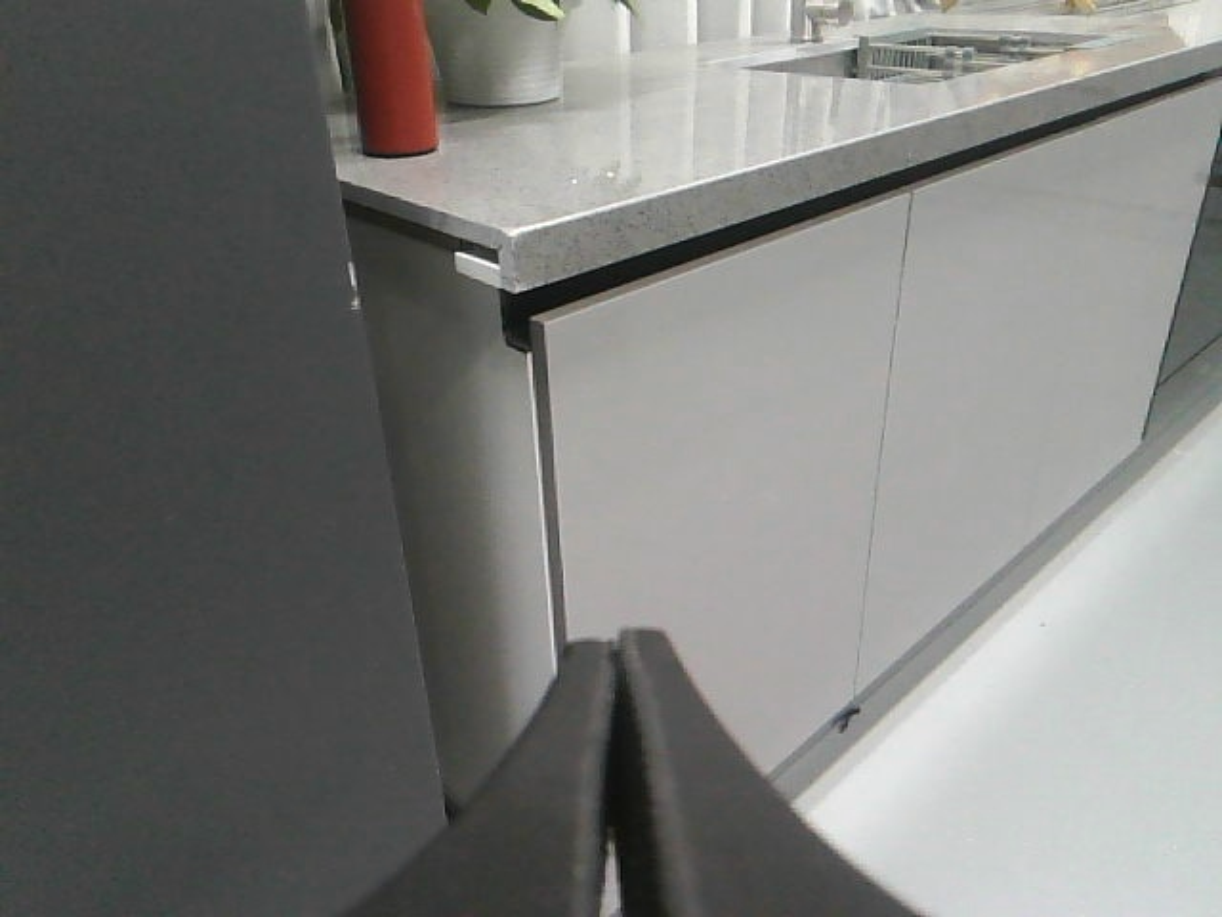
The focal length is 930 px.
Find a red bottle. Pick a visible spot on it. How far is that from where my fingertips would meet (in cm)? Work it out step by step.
Where the fingertips would meet: at (624, 692), depth ≈ 11.7 cm
Red bottle: at (388, 39), depth ≈ 77.8 cm
Forward = object depth - fingertip depth = 77.8 - 11.7 = 66.1 cm
Right of the fingertips ≈ -19.1 cm
Down from the fingertips ≈ -36.2 cm
Straight-line distance = √(forward² + right² + down²) = √(66.1² + (-19.1)² + (-36.2)²) = 77.7 cm
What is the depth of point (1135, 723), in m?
1.36
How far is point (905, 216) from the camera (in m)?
0.94
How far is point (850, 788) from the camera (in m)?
1.28
